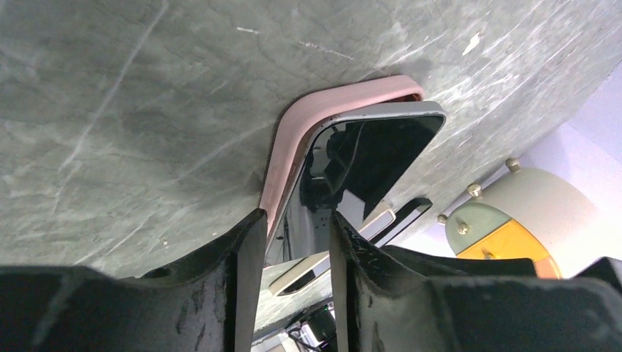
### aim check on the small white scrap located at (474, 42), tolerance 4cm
No

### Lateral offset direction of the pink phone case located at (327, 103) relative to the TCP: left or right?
Right

